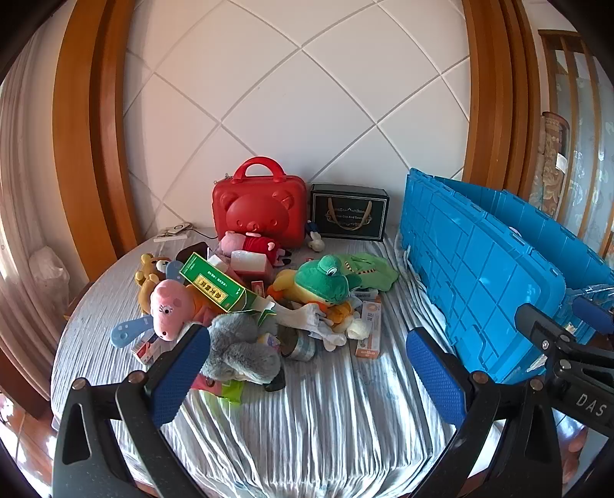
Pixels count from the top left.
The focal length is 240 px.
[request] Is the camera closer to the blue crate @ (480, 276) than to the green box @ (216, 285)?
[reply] yes
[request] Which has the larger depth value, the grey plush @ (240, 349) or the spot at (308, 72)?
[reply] the spot at (308, 72)
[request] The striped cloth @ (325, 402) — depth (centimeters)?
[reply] 34 cm
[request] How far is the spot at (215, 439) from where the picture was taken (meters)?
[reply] 0.27 m
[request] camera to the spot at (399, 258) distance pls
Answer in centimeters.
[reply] 71 cm
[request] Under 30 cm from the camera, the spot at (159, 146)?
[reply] no
